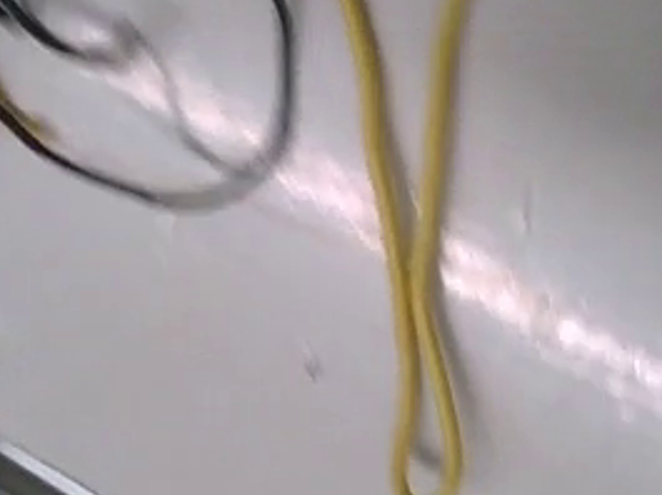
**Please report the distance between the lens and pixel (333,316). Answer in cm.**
17.2 cm

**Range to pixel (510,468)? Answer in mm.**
171 mm

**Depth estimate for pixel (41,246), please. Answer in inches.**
7.4 in

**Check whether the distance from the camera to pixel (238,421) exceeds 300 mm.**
no

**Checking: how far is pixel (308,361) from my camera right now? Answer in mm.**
177 mm

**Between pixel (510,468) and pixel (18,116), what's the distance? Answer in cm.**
10.8 cm

